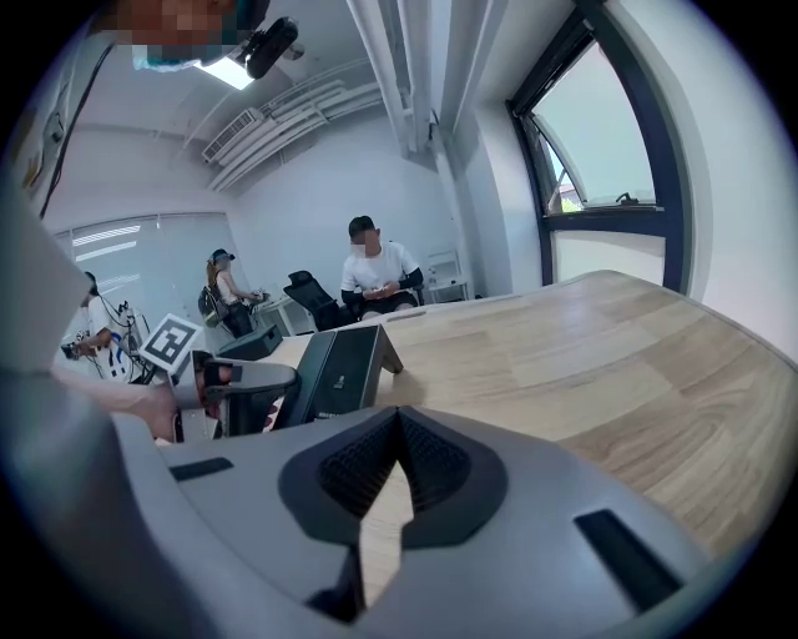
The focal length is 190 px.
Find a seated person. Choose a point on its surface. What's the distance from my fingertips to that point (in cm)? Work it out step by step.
Where the fingertips would meet: pixel (386, 405), depth ≈ 10.7 cm
Seated person: pixel (375, 281), depth ≈ 134.1 cm
Forward = object depth − fingertip depth = 134.1 − 10.7 = 123.4 cm
Right of the fingertips ≈ -15.5 cm
Down from the fingertips ≈ -30.7 cm
Straight-line distance = √(forward² + right² + down²) = √(123.4² + (-15.5)² + (-30.7)²) = 128.1 cm
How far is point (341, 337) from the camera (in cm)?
24.0
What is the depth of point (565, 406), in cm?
14.8
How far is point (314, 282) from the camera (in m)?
2.140
